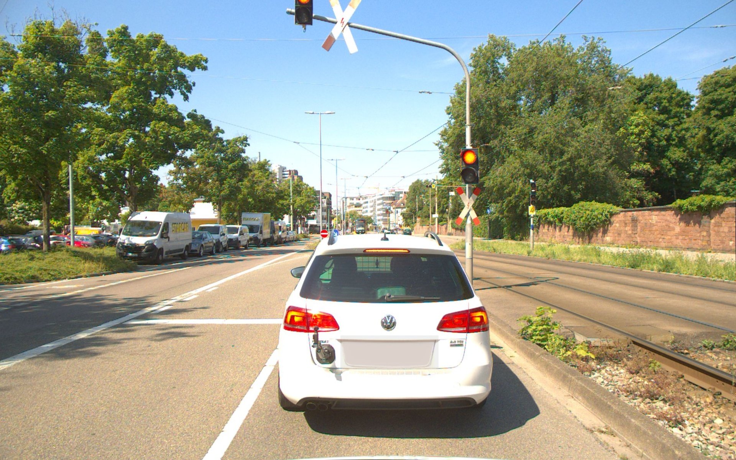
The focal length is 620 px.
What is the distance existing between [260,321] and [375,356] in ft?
20.2

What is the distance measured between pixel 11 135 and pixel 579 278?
63.6 feet

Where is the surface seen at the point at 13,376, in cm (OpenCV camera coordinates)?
(-378, 150, 649)

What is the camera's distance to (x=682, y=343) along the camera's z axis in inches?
310

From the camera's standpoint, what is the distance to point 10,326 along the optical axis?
9953 mm

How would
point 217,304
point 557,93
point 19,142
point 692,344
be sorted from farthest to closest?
point 557,93
point 19,142
point 217,304
point 692,344

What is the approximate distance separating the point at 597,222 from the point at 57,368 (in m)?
35.9

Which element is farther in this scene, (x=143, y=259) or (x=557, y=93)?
(x=557, y=93)

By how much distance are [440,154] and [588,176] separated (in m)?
15.3

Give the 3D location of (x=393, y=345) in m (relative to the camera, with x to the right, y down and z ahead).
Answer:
(0.14, 0.82, 4.43)

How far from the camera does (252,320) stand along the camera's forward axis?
10.3 meters

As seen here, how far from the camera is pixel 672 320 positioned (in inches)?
350

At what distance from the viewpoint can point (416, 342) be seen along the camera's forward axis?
4.43 metres

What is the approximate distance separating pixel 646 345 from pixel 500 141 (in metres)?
50.8

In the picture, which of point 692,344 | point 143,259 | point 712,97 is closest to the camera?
point 692,344

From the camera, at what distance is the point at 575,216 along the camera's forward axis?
1598 inches

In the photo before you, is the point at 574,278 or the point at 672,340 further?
the point at 574,278

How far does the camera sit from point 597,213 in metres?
36.8

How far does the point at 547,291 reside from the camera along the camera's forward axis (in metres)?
13.2

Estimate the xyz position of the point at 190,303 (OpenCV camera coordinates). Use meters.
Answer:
(-3.77, 1.51, 12.73)

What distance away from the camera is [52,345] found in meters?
8.08

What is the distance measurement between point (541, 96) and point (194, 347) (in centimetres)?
5009

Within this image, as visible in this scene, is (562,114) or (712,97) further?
(712,97)
